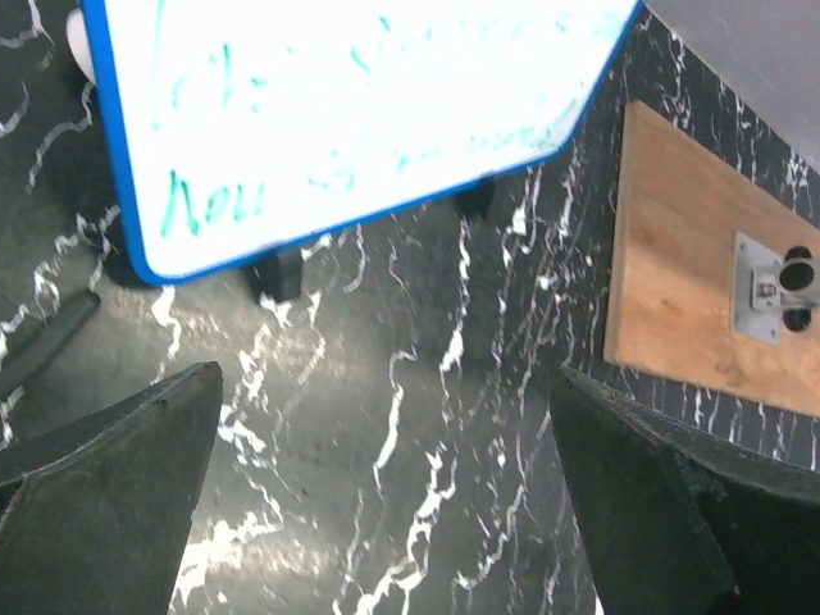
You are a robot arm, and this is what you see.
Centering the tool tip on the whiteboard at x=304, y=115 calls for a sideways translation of 1.3 inches to the left.
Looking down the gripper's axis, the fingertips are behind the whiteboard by 4.8 inches.
